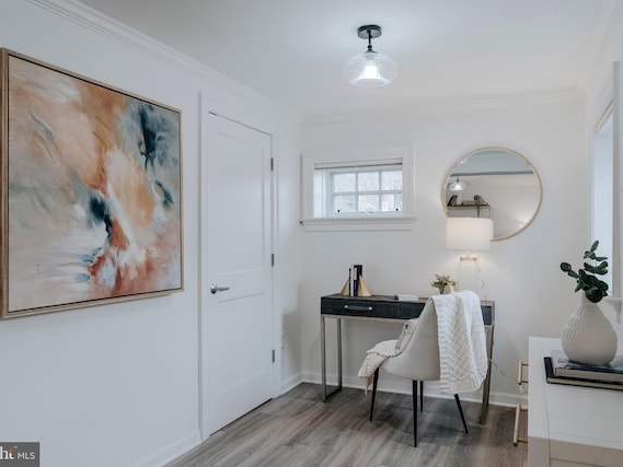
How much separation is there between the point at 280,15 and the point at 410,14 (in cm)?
62

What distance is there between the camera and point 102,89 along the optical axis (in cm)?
245

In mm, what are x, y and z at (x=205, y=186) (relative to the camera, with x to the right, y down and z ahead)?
(-686, -304, 3248)

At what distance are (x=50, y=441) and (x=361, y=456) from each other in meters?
1.68

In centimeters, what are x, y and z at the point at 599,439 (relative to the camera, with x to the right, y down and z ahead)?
(69, 49, 120)

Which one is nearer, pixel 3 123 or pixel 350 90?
pixel 3 123

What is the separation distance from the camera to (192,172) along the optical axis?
314 cm

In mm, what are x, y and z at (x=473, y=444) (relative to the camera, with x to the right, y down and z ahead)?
(1013, 1321, 3131)

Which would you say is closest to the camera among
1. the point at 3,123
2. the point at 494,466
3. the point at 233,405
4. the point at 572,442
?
the point at 572,442

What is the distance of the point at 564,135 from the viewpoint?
369 cm

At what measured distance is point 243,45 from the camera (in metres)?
2.83

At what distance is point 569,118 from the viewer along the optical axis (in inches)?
145

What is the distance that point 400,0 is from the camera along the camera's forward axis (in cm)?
227

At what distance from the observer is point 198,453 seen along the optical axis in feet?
9.85

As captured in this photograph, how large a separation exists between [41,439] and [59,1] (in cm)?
192

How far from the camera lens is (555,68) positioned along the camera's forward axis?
3.21 metres

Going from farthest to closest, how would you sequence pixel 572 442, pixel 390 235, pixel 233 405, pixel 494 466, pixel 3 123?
pixel 390 235
pixel 233 405
pixel 494 466
pixel 3 123
pixel 572 442

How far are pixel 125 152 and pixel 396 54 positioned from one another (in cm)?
163

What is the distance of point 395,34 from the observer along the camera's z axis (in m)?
2.65

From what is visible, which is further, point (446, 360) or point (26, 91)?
point (446, 360)

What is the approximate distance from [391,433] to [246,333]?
1.24 metres

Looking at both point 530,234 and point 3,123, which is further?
point 530,234

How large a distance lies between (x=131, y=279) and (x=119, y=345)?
0.34 metres
